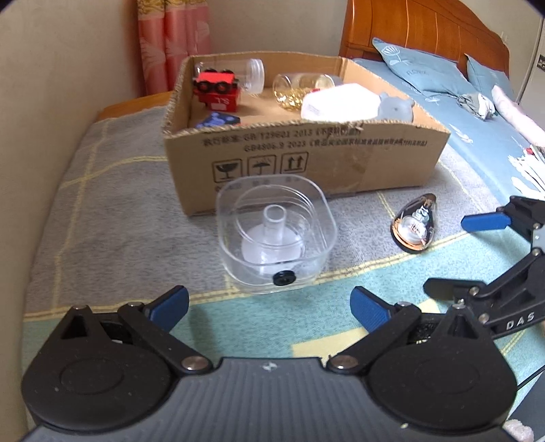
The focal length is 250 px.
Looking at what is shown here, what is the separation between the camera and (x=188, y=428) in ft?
0.121

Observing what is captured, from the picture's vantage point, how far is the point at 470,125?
708 millimetres

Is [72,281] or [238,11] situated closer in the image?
[72,281]

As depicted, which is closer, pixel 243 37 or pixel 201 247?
pixel 201 247

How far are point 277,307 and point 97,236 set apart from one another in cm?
15.9

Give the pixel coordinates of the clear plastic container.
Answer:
[276,234]

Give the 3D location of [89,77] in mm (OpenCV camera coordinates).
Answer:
(-298, -252, 283)

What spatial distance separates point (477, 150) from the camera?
1.907 feet

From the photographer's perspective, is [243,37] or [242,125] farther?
[243,37]

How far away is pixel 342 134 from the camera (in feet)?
0.557

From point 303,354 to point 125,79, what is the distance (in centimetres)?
65.8

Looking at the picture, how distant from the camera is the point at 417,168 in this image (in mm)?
218

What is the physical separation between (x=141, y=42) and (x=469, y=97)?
132.6 cm

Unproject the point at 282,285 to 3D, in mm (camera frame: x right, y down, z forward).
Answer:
(9, 38, 169)

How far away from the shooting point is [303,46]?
3.745 feet

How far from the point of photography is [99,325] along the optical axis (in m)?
0.072

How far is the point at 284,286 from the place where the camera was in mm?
169

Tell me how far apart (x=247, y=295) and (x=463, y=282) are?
155 millimetres
